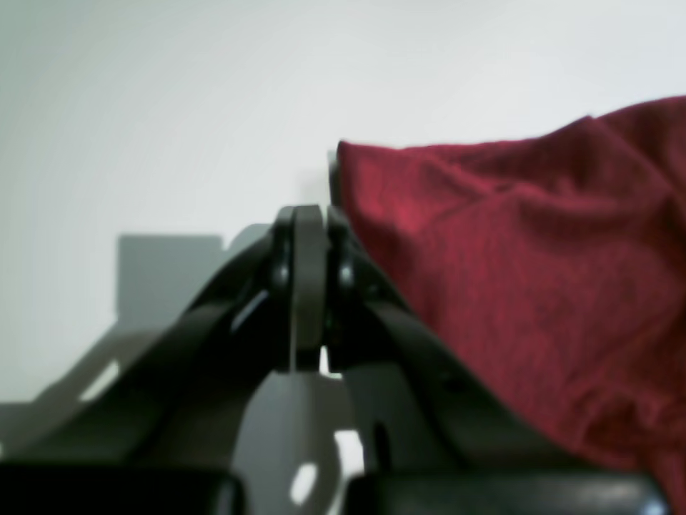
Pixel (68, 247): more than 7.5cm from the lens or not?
Yes
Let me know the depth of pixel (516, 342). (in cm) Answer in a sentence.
I'd estimate 15.9cm.
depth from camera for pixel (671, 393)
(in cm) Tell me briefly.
Looks like 17.1cm.
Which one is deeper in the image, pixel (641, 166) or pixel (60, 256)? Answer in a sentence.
I think pixel (641, 166).
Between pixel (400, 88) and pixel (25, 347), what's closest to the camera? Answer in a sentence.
That would be pixel (25, 347).
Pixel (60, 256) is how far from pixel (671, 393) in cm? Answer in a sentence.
The distance is about 25.7cm.
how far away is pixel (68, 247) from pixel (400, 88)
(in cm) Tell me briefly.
About 16.3cm, straight-line.
